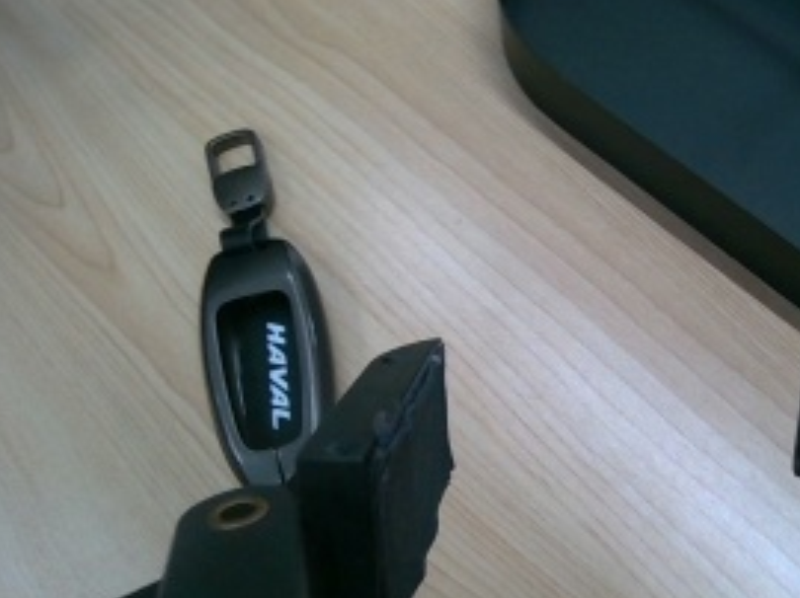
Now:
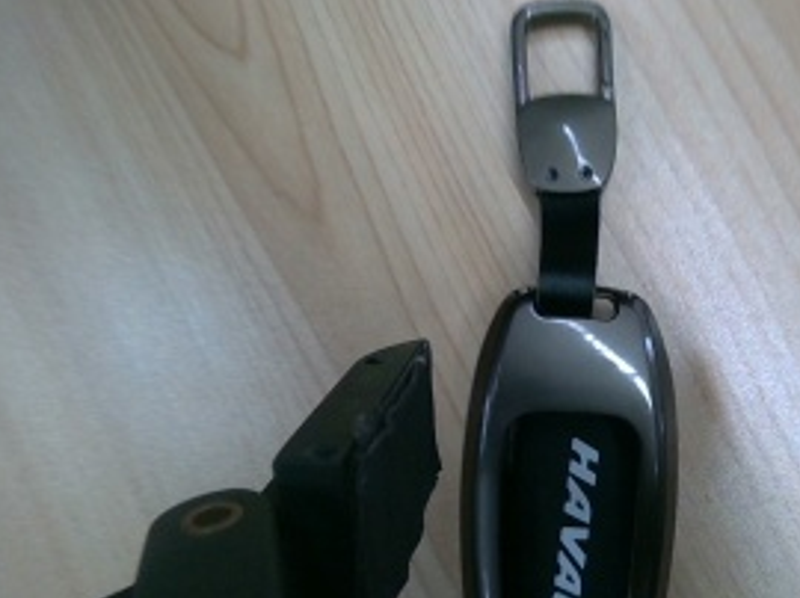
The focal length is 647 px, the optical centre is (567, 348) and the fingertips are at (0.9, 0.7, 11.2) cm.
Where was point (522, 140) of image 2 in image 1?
[215, 193]
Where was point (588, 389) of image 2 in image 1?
[258, 282]
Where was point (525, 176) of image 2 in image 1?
[224, 212]
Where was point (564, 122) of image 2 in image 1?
[236, 180]
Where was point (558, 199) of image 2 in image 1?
[239, 213]
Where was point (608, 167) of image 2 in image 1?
[262, 191]
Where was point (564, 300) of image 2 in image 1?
[237, 249]
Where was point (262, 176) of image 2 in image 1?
[77, 258]
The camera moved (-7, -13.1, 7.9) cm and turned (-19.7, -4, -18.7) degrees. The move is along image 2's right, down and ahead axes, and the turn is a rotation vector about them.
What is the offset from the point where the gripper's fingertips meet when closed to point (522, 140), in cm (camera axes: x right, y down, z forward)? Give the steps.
Match in image 1: (215, 193)
Lens distortion: small
Corrected for the turn = (215, 193) rotated by (19.7, 4, 18.7) degrees = (328, -184)
Parallax in y = -184 - 140 = -324 px
Pixels from centre = -184 - 348 = -532 px
Depth = (focal length × move down - pixels from centre × move ahead) / parallax = (647 × (-13.1) - (-532) × 7.9) / (-324) = (-8475.7 - (-4202.8)) / (-324) = -4272.9 / (-324) = 13.2 cm
Right of the camera = (x - centre x) × depth / focal length = (522 - 567) × 13.2 / 647 = -0.9 cm
Down from the camera = (y - centre y) × depth / focal length = (140 - 348) × 13.2 / 647 = -4.2 cm
Offset = (right, down, depth) - fingertips = (-0.9, -4.2, 13.2) - (0.9, 0.7, 11.2) = (-1.8, -4.9, 2.0) cm
Would closing now pinch that exact spot? no
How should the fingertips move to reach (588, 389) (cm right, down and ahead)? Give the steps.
Match in image 1: (258, 282)
Lens distortion: small
Corrected for the turn = (258, 282) rotated by (19.7, 4, 18.7) degrees = (355, -54)
Parallax in y = -54 - 389 = -443 px
Pixels from centre = -54 - 348 = -402 px
Depth = (focal length × move down - pixels from centre × move ahead) / parallax = (647 × (-13.1) - (-402) × 7.9) / (-443) = (-8475.7 - (-3175.8)) / (-443) = -5299.9 / (-443) = 12.0 cm
Right of the camera = (x - centre x) × depth / focal length = (588 - 567) × 12.0 / 647 = 0.4 cm
Down from the camera = (y - centre y) × depth / focal length = (389 - 348) × 12.0 / 647 = 0.8 cm
Offset = (right, down, depth) - fingertips = (0.4, 0.8, 12.0) - (0.9, 0.7, 11.2) = (-0.5, 0.1, 0.8) cm
Would closing now pinch that exact spot? maybe
